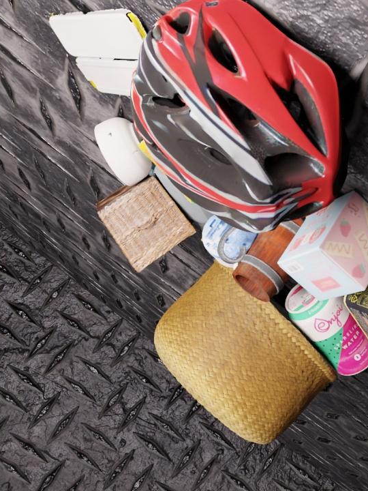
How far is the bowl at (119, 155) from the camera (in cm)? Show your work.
Endpoints: (107, 119), (138, 183)
Real size ≈ 10.9 cm
Size in pixels = sqrt((138 - 107)^2 + (183 - 119)^2) = 71 px
Focal length ≈ 630 px
Distance from the camera = focal length * real size / size in pixels = 630 * 10.9 / 71 = 96.7 cm
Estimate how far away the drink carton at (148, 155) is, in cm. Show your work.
Endpoints: (140, 141), (191, 203)
Real size ≈ 11.5 cm
Size in pixels = sqrt((191 - 140)^2 + (203 - 141)^2) = 80 px
Distance from the camera = focal length * real size / size in pixels = 630 * 11.5 / 80 = 90.6 cm
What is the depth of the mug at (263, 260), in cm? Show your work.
Endpoints: (300, 219), (255, 298)
Real size ≈ 12.9 cm
Size in pixels = sqrt((300 - 255)^2 + (298 - 219)^2) = 91 px
Distance from the camera = focal length * real size / size in pixels = 630 * 12.9 / 91 = 89.3 cm
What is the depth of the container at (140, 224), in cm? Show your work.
Endpoints: (122, 187), (166, 253)
Real size ≈ 13.4 cm
Size in pixels = sqrt((166 - 122)^2 + (253 - 187)^2) = 79 px
Distance from the camera = focal length * real size / size in pixels = 630 * 13.4 / 79 = 106.9 cm
